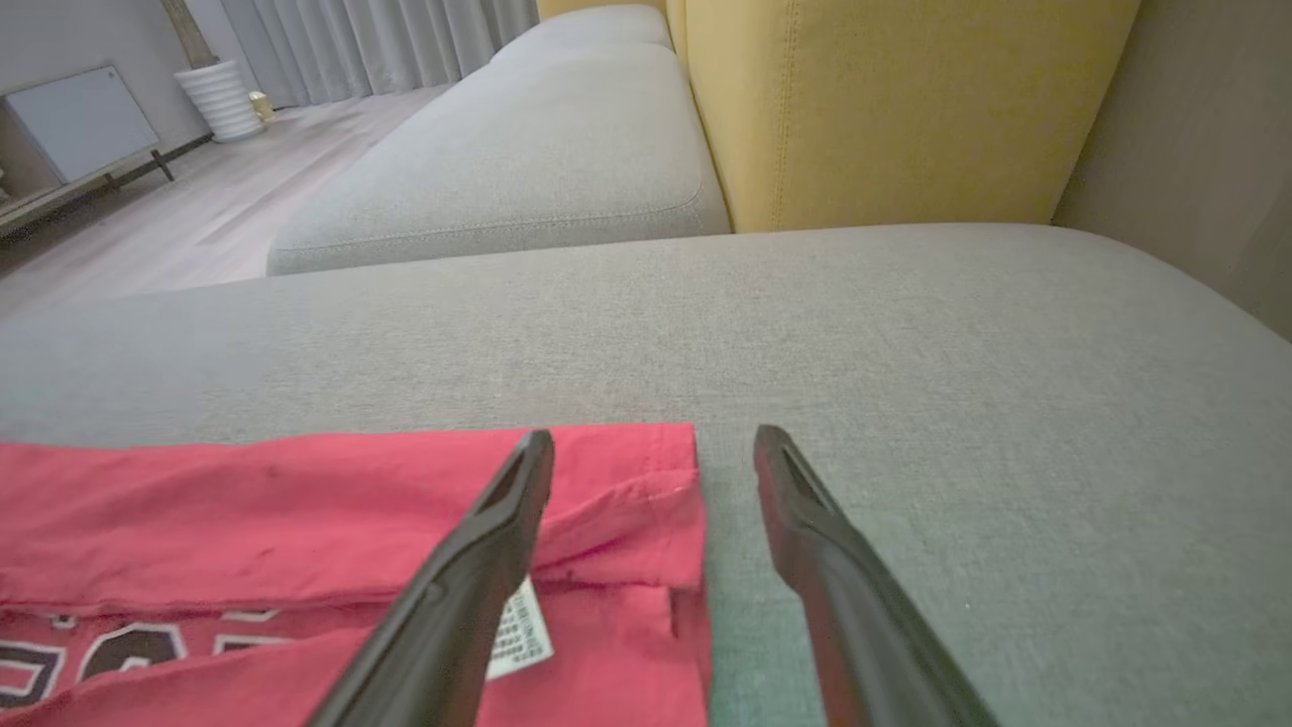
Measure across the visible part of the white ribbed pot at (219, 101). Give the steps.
Physical span: about 26.8 cm
Edges: (200, 110), (246, 90)
Span in pixels = sqrt((246 - 200)^2 + (110 - 90)^2) = 50 px
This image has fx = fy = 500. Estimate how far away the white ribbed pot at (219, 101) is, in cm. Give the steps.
Depth = focal length * physical span / span in pixels = 500 * 26.8 / 50 = 268.0 cm
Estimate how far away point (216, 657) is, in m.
0.152
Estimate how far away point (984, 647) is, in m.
0.152
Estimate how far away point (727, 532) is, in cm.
18.6
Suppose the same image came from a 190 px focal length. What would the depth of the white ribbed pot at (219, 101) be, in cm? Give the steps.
Depth = focal length * physical span / span in pixels = 190 * 26.8 / 50 = 101.8 cm
